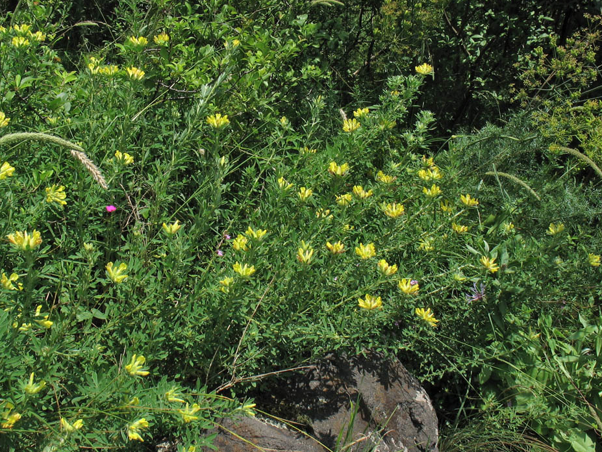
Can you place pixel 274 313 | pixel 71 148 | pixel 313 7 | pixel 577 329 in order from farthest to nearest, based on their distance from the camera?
pixel 313 7 > pixel 577 329 > pixel 274 313 > pixel 71 148

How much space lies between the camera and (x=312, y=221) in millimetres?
2346

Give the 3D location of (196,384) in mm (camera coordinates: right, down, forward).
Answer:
(-393, 592, 2165)

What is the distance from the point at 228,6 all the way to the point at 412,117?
2.03 meters

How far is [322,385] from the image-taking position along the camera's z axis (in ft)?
8.15

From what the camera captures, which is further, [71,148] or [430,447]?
[430,447]

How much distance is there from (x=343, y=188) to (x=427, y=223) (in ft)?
1.42

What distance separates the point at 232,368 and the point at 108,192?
78 centimetres

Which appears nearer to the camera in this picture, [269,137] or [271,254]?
[271,254]

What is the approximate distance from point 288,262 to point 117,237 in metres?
0.78

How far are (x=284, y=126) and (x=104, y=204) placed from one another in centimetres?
99

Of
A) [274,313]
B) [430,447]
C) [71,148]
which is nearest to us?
[71,148]

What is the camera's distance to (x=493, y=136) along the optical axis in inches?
141

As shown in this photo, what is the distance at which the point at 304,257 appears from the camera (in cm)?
204

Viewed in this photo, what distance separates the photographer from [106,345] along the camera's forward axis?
2.03m

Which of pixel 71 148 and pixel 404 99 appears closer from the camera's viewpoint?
pixel 71 148

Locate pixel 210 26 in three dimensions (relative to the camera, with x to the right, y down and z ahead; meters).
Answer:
(-0.48, -1.06, 3.03)

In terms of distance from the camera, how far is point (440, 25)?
4.30 m

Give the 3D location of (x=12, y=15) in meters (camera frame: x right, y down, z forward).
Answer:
(-1.41, -1.03, 2.73)

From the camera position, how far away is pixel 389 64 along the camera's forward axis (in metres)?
4.07

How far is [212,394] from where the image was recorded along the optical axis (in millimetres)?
1824

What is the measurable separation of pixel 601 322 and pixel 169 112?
2.42 metres

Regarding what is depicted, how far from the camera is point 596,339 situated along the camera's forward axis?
3.01 meters
